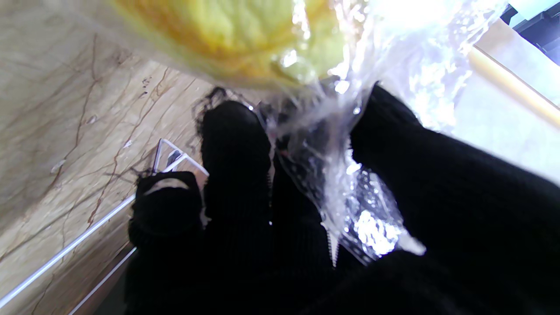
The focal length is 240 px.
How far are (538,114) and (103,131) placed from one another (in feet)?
4.076

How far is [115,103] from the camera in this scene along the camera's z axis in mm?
158

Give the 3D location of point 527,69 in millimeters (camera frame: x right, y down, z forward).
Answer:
(934, -330, 878)

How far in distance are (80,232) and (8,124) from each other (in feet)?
0.571

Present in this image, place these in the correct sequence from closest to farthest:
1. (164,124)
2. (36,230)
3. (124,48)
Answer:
(124,48)
(36,230)
(164,124)

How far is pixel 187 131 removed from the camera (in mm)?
304

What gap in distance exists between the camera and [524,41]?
0.877 m

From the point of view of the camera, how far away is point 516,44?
877mm

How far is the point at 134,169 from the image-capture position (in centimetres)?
24.6

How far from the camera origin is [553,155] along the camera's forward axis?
74.2 centimetres

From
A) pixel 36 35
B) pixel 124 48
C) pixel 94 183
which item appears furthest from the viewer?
pixel 94 183

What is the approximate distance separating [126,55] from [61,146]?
0.067 m

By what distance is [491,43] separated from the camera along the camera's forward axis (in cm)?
87.9

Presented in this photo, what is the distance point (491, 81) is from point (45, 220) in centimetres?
119.5

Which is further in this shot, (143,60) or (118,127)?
(118,127)

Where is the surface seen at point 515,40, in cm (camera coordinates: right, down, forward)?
(88.5, -43.6, 87.7)

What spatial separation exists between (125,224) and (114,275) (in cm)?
12.0

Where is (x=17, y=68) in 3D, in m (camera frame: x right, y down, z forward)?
(-0.105, -0.036, 0.094)

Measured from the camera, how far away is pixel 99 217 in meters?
0.249

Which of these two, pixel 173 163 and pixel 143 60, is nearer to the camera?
pixel 143 60

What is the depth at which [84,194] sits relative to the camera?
0.198 m

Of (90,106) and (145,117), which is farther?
(145,117)

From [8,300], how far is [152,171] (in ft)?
0.527
